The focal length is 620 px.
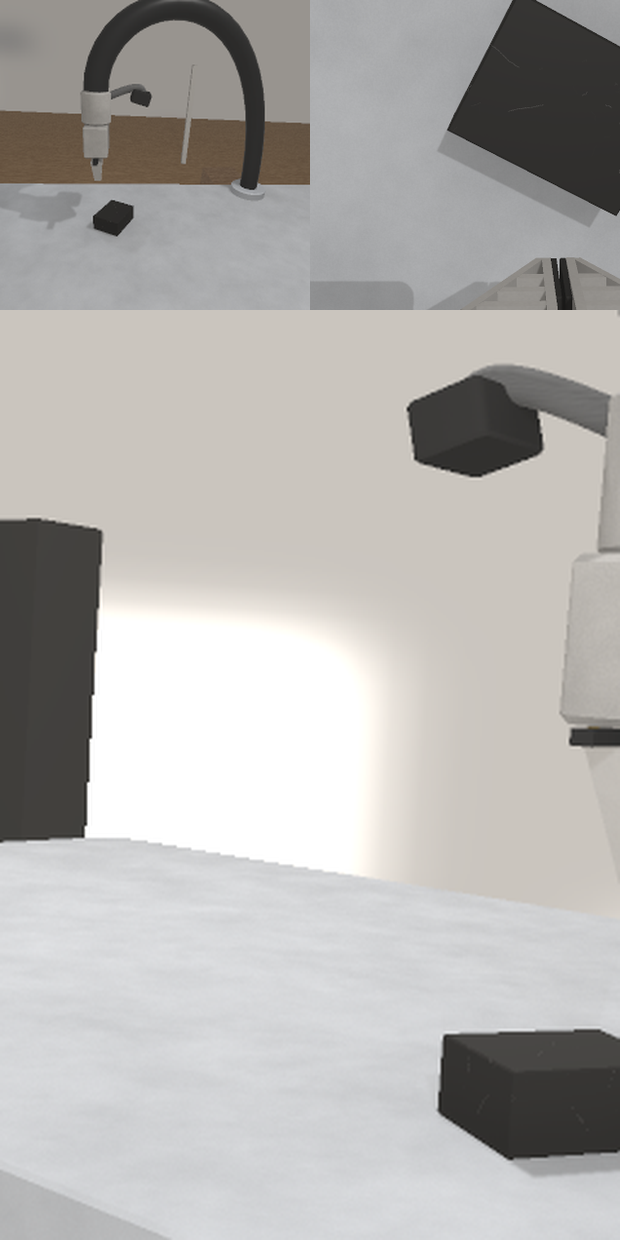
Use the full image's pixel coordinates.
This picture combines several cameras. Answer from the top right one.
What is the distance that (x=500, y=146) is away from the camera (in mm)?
225

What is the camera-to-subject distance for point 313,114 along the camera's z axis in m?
0.260

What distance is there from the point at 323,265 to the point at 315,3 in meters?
0.112

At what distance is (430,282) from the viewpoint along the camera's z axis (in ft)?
0.903

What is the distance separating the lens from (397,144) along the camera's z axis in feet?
0.855

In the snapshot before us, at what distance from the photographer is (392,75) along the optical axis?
25.3cm

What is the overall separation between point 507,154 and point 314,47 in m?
0.091

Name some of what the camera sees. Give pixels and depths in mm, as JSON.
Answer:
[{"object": "box", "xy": [568, 104], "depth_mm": 219}]

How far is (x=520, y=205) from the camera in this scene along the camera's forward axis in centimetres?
26.4

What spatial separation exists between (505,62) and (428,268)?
10.4 cm

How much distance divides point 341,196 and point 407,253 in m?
0.038

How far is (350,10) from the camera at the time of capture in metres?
0.248

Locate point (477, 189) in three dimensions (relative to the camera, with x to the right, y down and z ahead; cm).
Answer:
(0.5, 1.5, 26.3)

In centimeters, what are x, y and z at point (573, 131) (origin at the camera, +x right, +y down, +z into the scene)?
(3.9, -0.9, 22.2)

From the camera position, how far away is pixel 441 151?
10.24 inches
